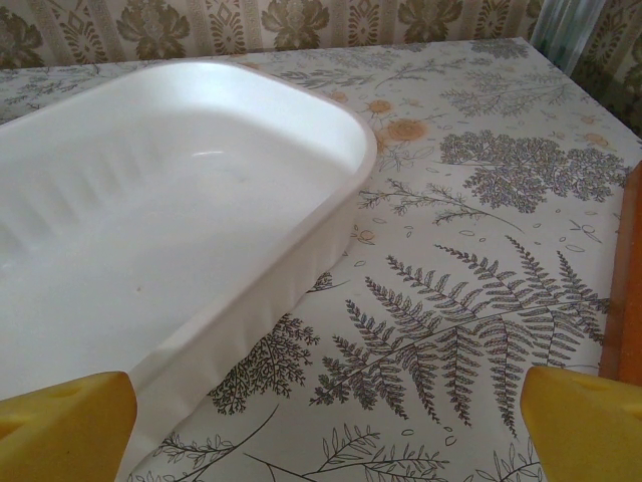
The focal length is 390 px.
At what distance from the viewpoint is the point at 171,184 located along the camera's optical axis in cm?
25.6

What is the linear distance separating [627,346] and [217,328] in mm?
168

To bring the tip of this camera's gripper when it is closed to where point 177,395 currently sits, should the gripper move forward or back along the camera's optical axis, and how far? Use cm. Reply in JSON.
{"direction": "forward", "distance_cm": 3.8}

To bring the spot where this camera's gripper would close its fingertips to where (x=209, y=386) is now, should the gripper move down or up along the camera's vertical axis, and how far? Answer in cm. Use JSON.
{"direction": "down", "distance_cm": 2.1}

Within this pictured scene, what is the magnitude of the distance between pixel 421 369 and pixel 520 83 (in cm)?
29.9

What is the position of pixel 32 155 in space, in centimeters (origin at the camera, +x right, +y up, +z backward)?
(-15.0, 4.4, -20.0)

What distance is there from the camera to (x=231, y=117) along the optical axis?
252 millimetres

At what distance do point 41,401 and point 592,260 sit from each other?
0.25m

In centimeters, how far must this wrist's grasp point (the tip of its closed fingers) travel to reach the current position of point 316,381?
8.2

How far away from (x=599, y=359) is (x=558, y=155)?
161mm

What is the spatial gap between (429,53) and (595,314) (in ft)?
1.00

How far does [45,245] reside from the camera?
217 mm

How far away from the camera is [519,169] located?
269 millimetres

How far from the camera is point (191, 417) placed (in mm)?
162

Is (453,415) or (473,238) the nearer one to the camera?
(453,415)

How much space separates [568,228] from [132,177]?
270 millimetres

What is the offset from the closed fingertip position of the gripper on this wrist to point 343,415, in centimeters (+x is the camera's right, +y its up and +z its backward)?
(0.7, -3.7, -6.9)

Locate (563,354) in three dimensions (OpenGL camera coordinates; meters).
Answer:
(0.110, -0.053, -0.178)

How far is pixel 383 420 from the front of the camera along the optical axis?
160 mm

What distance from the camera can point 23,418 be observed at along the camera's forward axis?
0.229ft

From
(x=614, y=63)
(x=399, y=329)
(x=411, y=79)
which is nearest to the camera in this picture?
(x=399, y=329)

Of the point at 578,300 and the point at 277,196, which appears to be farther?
the point at 277,196

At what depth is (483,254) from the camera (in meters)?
0.22

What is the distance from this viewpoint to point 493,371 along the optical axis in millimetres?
174

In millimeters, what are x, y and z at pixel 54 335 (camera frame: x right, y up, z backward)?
(-128, -45, -184)

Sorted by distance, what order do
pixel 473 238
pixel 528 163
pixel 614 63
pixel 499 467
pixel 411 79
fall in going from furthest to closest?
pixel 614 63 → pixel 411 79 → pixel 528 163 → pixel 473 238 → pixel 499 467

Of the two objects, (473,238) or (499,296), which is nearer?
(499,296)
